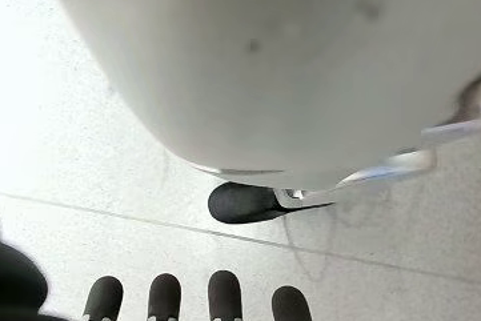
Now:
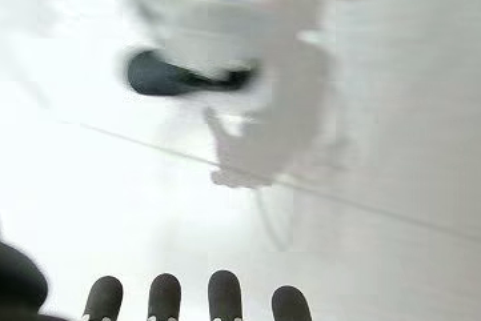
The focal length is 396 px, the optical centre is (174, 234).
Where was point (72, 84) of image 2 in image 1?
[71, 174]
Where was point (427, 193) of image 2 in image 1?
[419, 239]
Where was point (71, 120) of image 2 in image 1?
[73, 206]
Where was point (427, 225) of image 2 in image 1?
[426, 271]
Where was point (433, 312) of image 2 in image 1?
out of view
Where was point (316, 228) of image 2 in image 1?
[315, 284]
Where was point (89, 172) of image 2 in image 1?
[93, 251]
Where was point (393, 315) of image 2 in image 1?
out of view
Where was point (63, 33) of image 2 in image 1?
[59, 131]
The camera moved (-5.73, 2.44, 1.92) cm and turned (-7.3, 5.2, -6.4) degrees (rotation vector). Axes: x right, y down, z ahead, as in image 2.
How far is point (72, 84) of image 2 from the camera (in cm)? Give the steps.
Match in image 1: (71, 174)
Lens distortion: small
Without the rotation = (71, 174) rotated by (7.3, -5.2, 6.4) degrees = (39, 105)
Shift in x = 39 - 72 = -33 px
Pixels from centre = 39 - 174 = -135 px
Depth = (focal length * move right - pixels from centre * move ahead) / shift = (396 * (-5.73) - (-135) * 1.92) / (-33) = (-2269.08 - (-259.2)) / (-33) = -2009.88 / (-33) = 60.9 cm
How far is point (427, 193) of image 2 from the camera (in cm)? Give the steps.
Match in image 1: (419, 239)
Lens distortion: small
Without the rotation = (419, 239) rotated by (7.3, -5.2, 6.4) degrees = (373, 214)
Shift in x = 373 - 427 = -54 px
Pixels from centre = 373 - 174 = 199 px
Depth = (focal length * move right - pixels from centre * move ahead) / shift = (396 * (-5.73) - 199 * 1.92) / (-54) = (-2269.08 - 382.08) / (-54) = -2651.16 / (-54) = 49.1 cm
